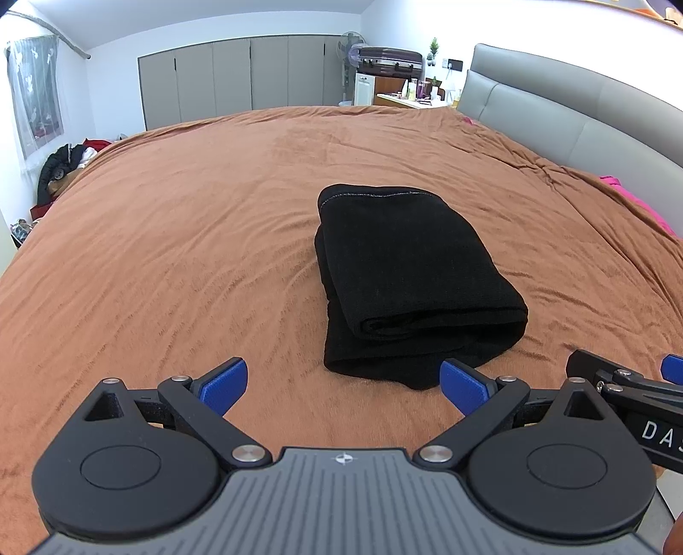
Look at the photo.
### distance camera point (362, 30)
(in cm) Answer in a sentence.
Point (362, 30) is at a depth of 269.4 cm.

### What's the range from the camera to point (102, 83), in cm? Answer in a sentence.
Relative to the camera, point (102, 83) sits at a depth of 215.3 cm.

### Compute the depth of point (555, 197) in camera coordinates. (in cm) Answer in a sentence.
In this image, the depth of point (555, 197) is roughly 73.3 cm.

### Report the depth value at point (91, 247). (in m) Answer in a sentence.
From the viewpoint of this photo, point (91, 247) is 0.479 m away.

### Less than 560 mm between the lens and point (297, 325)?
Yes

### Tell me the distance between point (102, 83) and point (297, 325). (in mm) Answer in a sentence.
Point (102, 83) and point (297, 325) sit about 3737 mm from each other.

